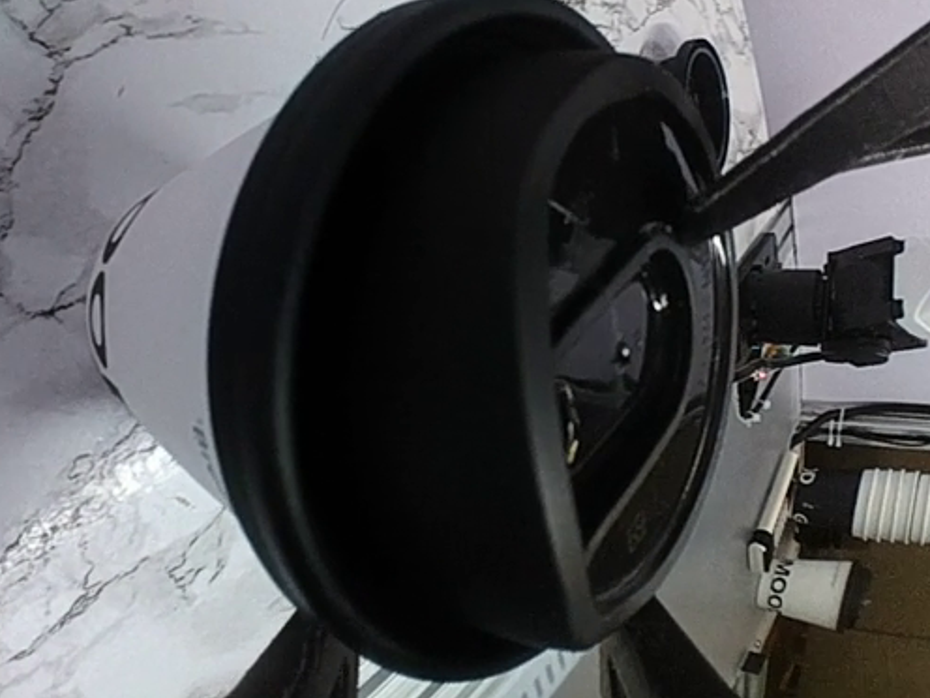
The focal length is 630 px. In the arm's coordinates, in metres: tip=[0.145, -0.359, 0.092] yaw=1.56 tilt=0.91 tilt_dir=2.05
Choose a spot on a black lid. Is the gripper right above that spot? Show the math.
Black lid: at (394, 329)
Going straight down, the gripper lands at: (216, 461)
Gap right in the picture ≈ -0.034 m, ignoring height (the point only appears right of the landing spot because of the viewpoint)
Gap up in the picture ≈ 0.051 m
Picture right, in the arm's axes = (cos(yaw), sin(yaw)) = (cos(1.56), sin(1.56)) = (0.011, 1.000)
Picture up, in the arm's axes = (-sin(yaw), cos(yaw)) = (-1.000, 0.011)
Move = gap right * picture right + gap up * picture up = -0.034 * (0.011, 1.000) + 0.051 * (-1.000, 0.011) = (-0.051, -0.033) m
Target = tip + move = (0.145, -0.359) + (-0.051, -0.033) = (0.094, -0.392) m
Distance to move = sqrt((-0.051)^2 + (-0.033)^2) = 0.061 m
Lined up (within 0.02 m)? 0.061 >= 0.02, so no
